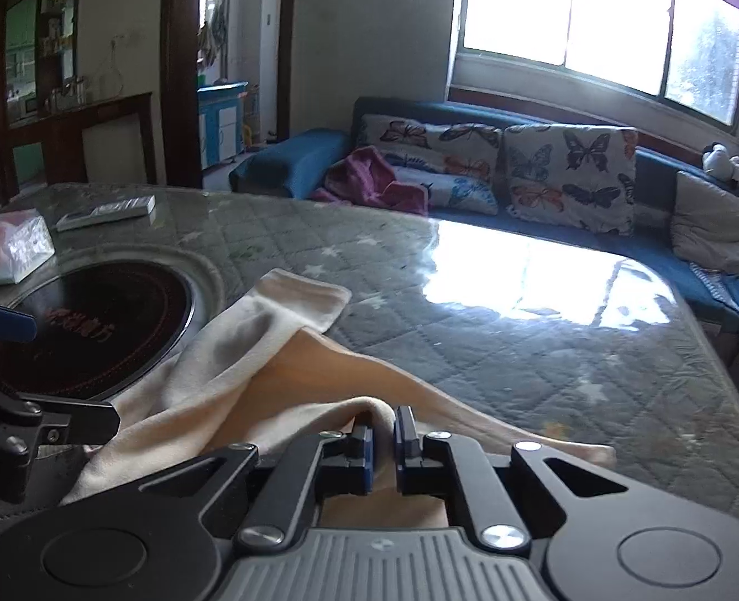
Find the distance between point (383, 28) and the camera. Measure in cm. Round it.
around 164 cm
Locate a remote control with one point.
(106, 211)
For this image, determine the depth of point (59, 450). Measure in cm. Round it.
around 20 cm
